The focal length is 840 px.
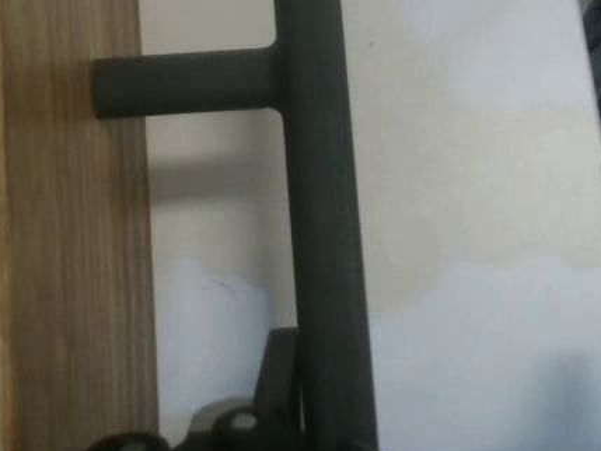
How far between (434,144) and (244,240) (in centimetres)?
6.3

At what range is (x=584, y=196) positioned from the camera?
0.808 ft

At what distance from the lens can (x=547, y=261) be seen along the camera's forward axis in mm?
244

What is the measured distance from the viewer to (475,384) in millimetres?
241

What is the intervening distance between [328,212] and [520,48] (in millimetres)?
121

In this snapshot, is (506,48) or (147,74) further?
(506,48)

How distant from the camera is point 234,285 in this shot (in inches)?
9.76

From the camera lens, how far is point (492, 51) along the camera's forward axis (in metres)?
0.25

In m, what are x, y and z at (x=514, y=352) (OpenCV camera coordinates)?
(0.061, 0.036, 0.242)

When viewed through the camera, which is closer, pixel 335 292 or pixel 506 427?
pixel 335 292

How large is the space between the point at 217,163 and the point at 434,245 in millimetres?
69

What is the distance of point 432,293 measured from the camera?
0.24m

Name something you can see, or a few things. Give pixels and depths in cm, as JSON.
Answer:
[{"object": "bar", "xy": [318, 200], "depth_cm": 16.3}]

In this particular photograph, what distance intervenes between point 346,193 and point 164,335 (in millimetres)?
103

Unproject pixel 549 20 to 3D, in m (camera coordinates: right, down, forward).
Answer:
(0.076, -0.062, 0.253)

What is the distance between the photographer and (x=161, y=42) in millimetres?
258

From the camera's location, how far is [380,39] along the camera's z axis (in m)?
0.26
